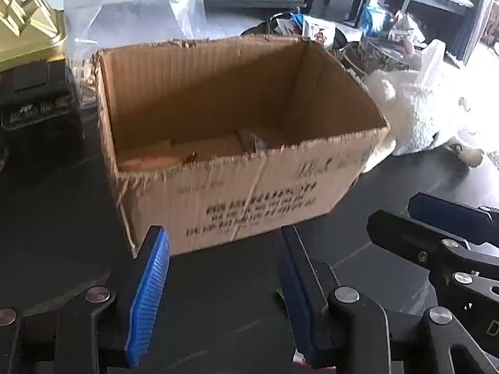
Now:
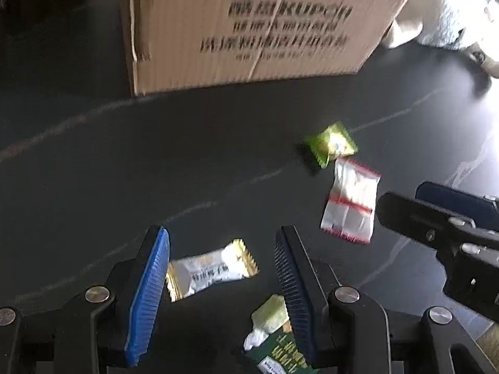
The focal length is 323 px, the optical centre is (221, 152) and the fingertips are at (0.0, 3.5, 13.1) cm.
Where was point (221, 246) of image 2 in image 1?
out of view
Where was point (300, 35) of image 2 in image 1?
[271, 209]
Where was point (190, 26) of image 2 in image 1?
[175, 224]
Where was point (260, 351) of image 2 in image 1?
out of view
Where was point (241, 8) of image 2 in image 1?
[216, 208]
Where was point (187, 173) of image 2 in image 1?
[183, 329]
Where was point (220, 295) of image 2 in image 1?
out of view
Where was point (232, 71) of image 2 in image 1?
[216, 240]
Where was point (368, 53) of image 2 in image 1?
[338, 198]
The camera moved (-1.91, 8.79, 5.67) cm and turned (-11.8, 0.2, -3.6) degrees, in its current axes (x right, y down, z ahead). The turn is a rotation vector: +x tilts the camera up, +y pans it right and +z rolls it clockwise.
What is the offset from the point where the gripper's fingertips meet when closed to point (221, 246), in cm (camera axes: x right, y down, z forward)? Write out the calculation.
Same point in image 1: out of view, so can't triangulate
Depth ≈ 21.2 cm
Right of the camera = (x - centre x) * depth / focal length = (221 - 221) * 21.2 / 323 = 0.0 cm
Down from the camera = (y - centre y) * depth / focal length = (246 - 152) * 21.2 / 323 = 6.2 cm
Offset = (right, down, depth) - fingertips = (0.0, 6.2, 21.2) - (0.0, 3.5, 13.1) = (0.0, 2.7, 8.1) cm
Between the fingers? no
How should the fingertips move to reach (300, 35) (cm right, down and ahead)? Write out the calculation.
Same point in image 1: (271, 209)
Lens distortion: too large to triangulate
Depth ≈ 24.0 cm
Right of the camera ≈ 6.3 cm
Down from the camera ≈ -9.3 cm
Offset = (right, down, depth) - fingertips = (6.3, -9.3, 24.0) - (0.0, 3.5, 13.1) = (6.3, -12.8, 10.9) cm
Between the fingers? no
